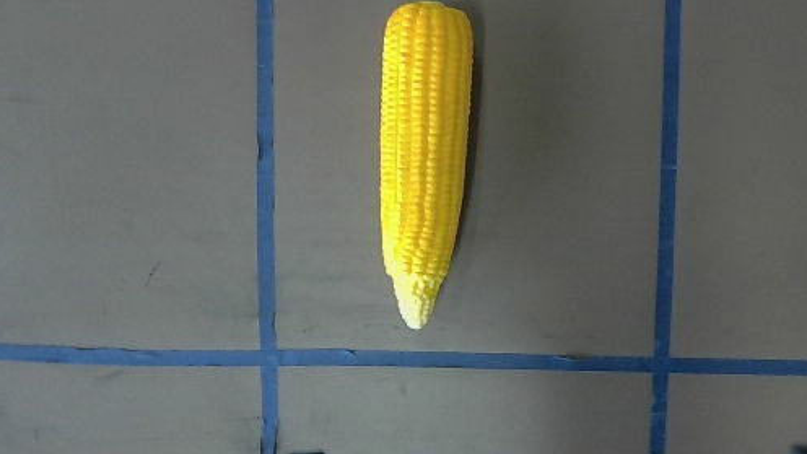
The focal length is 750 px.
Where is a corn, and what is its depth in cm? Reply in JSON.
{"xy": [428, 39], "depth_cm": 40.2}
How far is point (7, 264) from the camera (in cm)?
45.9
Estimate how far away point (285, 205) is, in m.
0.456
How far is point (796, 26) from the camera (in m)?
0.444
